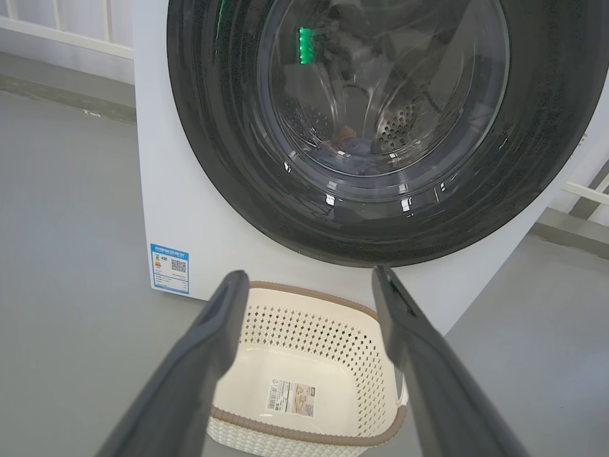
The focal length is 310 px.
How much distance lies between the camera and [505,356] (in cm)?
66.4

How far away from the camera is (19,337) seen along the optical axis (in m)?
0.478

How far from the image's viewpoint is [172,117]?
0.394m

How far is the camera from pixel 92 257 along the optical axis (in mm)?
632

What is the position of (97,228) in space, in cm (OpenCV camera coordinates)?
(-45.9, -0.1, 69.7)

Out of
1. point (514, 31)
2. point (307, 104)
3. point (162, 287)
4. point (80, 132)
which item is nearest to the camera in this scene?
point (514, 31)

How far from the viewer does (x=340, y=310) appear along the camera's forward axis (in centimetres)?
51.8

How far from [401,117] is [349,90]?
7.5 centimetres

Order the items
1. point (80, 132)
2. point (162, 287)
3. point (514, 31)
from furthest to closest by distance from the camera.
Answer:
point (80, 132) → point (162, 287) → point (514, 31)

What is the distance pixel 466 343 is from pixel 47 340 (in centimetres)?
78.0

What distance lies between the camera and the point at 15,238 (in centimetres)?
62.2

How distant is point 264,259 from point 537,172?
0.396 m

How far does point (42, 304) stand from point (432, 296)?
0.658 m

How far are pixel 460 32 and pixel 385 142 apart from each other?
0.148 m

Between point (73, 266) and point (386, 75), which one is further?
point (73, 266)

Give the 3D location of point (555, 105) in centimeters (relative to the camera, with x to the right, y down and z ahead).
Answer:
(27.3, -13.5, 31.6)

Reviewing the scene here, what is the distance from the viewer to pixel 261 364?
532mm

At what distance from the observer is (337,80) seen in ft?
1.237

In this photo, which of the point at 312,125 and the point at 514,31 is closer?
the point at 514,31

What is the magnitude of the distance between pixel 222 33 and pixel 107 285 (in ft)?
1.624

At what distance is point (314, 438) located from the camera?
1.107 feet

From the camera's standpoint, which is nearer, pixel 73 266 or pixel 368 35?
pixel 368 35

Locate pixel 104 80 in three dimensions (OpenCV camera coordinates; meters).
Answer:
(-0.723, -0.534, 1.115)
